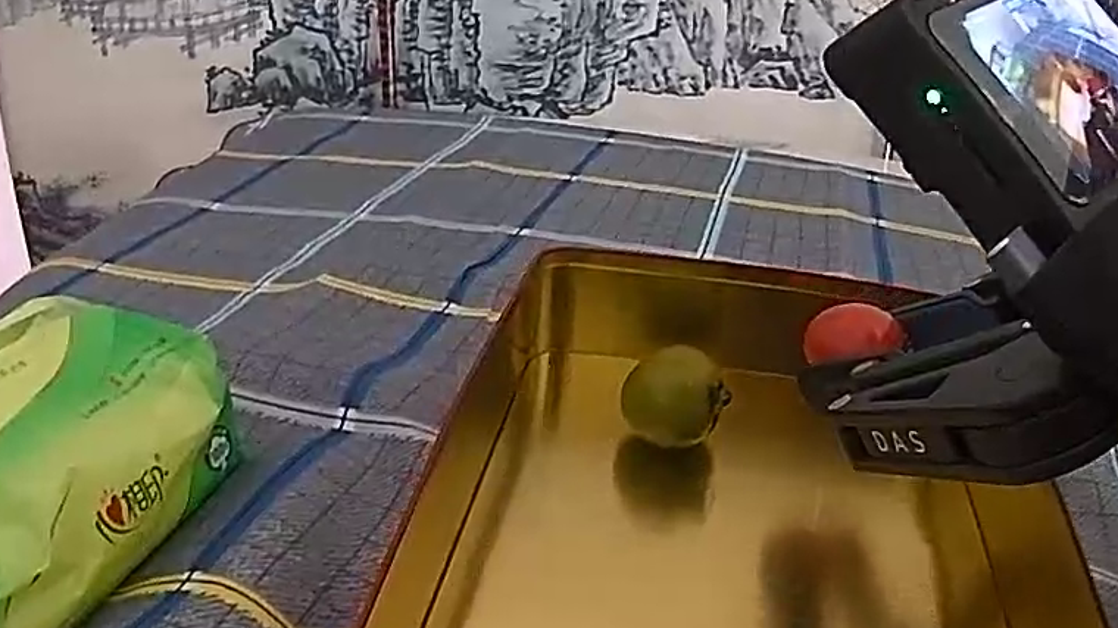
If this photo were flipped vertically, top to bottom, would the red fruit near (845, 333) be on the right or left side of the green fruit near (674, 399)? Return JSON.
Answer: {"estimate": "right"}
In a horizontally flipped copy of this photo, which side would the green fruit near (674, 399) be on compared with the red fruit near (845, 333), left or right? Return JSON.
Answer: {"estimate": "right"}
